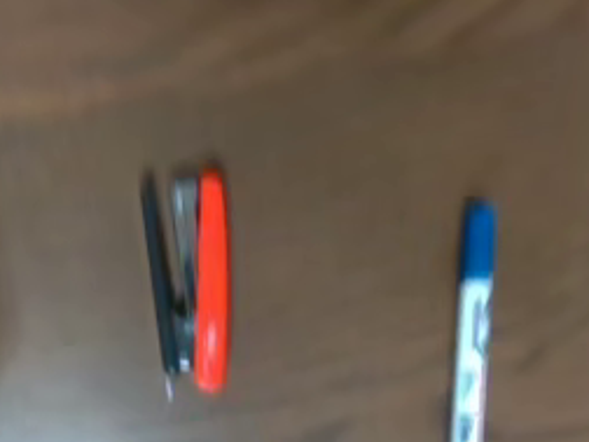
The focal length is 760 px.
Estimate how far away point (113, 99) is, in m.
0.376
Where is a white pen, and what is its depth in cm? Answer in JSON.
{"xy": [480, 223], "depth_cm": 39.1}
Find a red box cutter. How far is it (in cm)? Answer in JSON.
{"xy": [190, 305], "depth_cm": 37.2}
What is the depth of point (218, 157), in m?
0.384
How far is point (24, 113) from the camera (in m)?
0.370
